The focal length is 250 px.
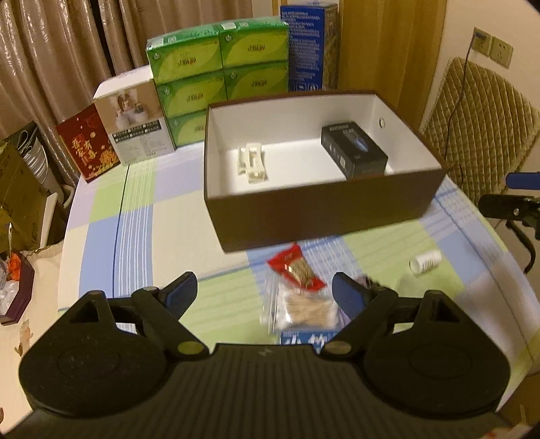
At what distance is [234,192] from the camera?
1.458 ft

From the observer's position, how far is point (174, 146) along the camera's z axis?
0.533 meters

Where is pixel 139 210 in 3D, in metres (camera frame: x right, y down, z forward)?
(-0.237, -0.010, 0.433)

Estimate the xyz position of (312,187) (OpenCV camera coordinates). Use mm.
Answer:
(52, -32, 282)

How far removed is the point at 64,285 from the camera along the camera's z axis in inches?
13.10

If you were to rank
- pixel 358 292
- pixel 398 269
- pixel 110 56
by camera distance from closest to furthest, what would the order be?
pixel 358 292
pixel 398 269
pixel 110 56

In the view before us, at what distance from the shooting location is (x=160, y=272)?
355mm

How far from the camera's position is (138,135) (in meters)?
0.473

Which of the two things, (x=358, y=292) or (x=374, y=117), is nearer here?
(x=358, y=292)

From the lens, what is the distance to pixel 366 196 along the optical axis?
313 millimetres

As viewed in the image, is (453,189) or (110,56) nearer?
(453,189)

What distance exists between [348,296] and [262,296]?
9.19 inches

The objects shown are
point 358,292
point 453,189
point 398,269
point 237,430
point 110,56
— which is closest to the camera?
point 237,430

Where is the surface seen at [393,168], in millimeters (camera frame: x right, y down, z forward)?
(253, -94, 450)

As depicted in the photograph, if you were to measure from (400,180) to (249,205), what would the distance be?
199mm

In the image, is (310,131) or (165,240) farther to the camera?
(310,131)

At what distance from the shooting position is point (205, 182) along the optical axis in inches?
11.68

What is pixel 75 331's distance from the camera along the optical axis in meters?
0.054

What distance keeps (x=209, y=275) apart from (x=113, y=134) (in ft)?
1.211

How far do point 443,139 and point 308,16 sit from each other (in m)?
0.746

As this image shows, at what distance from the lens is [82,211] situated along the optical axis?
1.436 feet

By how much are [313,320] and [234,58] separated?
462 millimetres

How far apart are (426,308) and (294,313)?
0.226m
